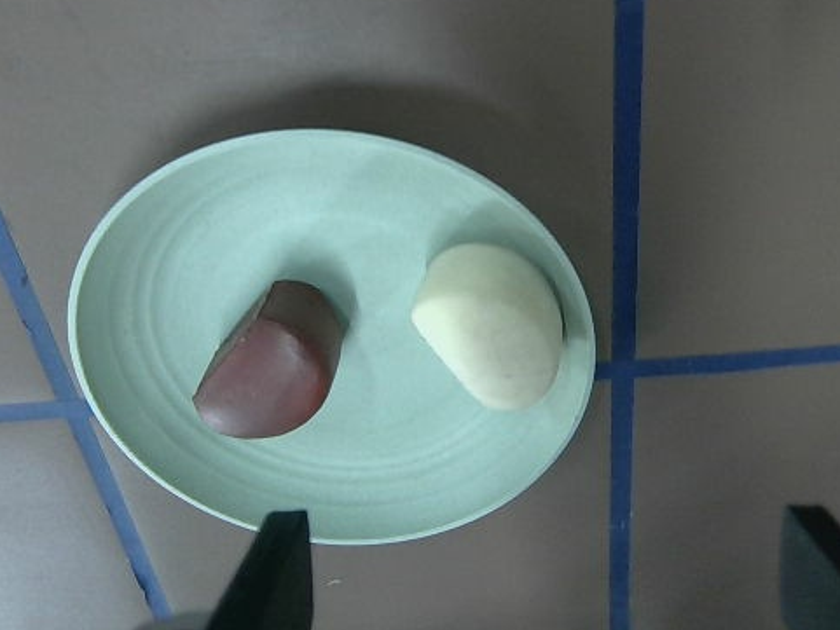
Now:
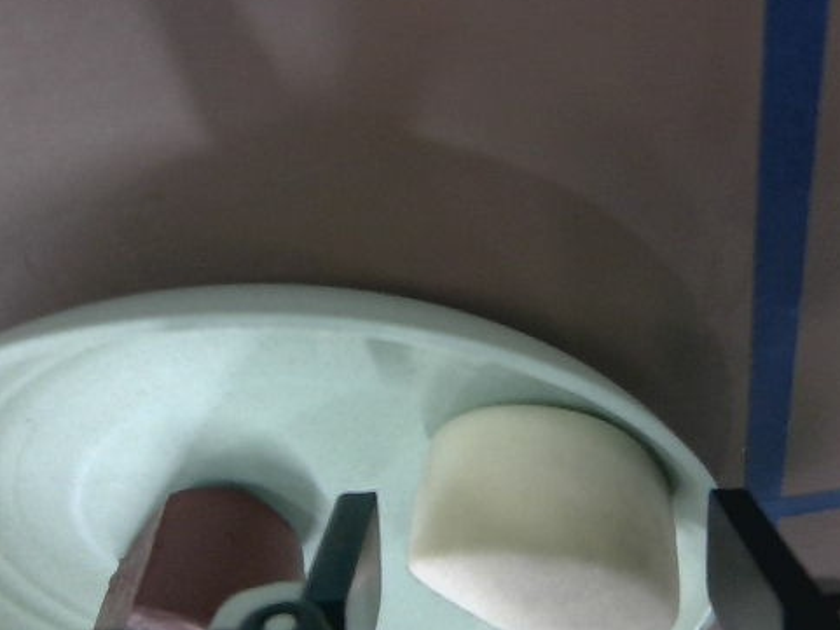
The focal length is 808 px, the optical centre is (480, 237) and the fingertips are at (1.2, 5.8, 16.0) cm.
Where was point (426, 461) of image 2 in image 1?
[425, 274]
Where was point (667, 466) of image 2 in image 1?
[563, 300]
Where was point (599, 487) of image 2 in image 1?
[521, 280]
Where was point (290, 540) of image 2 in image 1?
[337, 325]
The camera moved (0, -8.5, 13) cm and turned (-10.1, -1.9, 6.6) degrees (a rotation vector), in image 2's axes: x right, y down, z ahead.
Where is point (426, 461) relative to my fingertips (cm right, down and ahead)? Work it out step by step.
In image 1: (425, 274)
Lens distortion: small
Corrected for the turn = (425, 274) rotated by (10.1, 1.9, -6.6) degrees = (448, 136)
Shift in y = 136 - 461 = -325 px
Pixels from centre = 136 - 237 = -101 px
Depth = (focal length * move down - pixels from centre * move ahead) / shift = (808 * (-8.5) - (-101) * 13) / (-325) = (-6868 - (-1313)) / (-325) = -5555 / (-325) = 17.1 cm
Right of the camera = (x - centre x) * depth / focal length = (426 - 480) * 17.1 / 808 = -1.1 cm
Down from the camera = (y - centre y) * depth / focal length = (461 - 237) * 17.1 / 808 = 4.7 cm
From the fingertips = (right, down, depth) - fingertips = (-1.1, 4.7, 17.1) - (1.2, 5.8, 16.0) = (-2.3, -1.1, 1.1) cm
Between the fingers? maybe
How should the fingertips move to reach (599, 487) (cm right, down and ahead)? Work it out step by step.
In image 1: (521, 280)
Lens distortion: small
Corrected for the turn = (521, 280) rotated by (10.1, 1.9, -6.6) degrees = (545, 131)
Shift in y = 131 - 487 = -356 px
Pixels from centre = 131 - 237 = -106 px
Depth = (focal length * move down - pixels from centre * move ahead) / shift = (808 * (-8.5) - (-106) * 13) / (-356) = (-6868 - (-1378)) / (-356) = -5490 / (-356) = 15.4 cm
Right of the camera = (x - centre x) * depth / focal length = (599 - 480) * 15.4 / 808 = 2.3 cm
Down from the camera = (y - centre y) * depth / focal length = (487 - 237) * 15.4 / 808 = 4.8 cm
From the fingertips = (right, down, depth) - fingertips = (2.3, 4.8, 15.4) - (1.2, 5.8, 16.0) = (1.1, -1.0, -0.6) cm
Between the fingers? maybe
